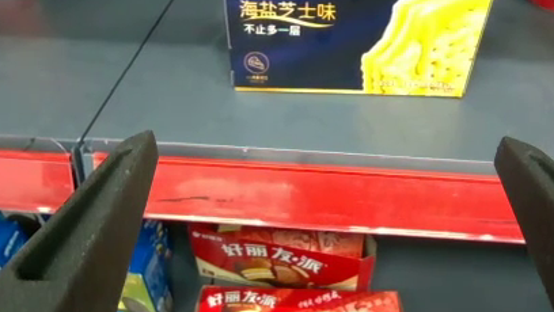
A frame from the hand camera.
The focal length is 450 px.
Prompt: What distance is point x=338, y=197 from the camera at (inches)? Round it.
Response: About 11 inches.

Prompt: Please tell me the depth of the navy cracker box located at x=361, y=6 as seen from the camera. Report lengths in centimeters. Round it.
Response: 28 centimeters or so.

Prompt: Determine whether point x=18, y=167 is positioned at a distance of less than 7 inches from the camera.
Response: no

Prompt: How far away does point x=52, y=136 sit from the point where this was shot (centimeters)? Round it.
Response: About 29 centimeters.

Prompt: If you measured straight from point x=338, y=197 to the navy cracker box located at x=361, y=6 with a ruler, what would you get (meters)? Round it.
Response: Approximately 0.12 meters.

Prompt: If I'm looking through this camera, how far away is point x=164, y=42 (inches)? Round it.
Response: About 15 inches.

